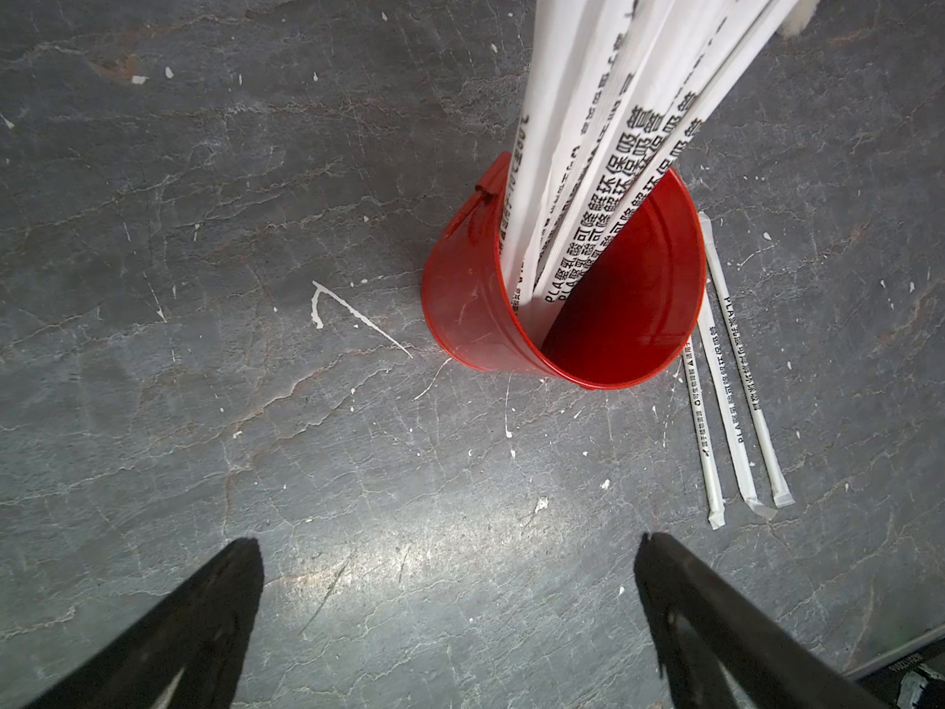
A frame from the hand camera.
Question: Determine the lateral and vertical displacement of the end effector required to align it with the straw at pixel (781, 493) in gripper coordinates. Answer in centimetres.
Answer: 27.6 centimeters to the right, then 17.1 centimeters down

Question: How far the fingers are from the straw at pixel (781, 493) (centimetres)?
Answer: 37.1 centimeters

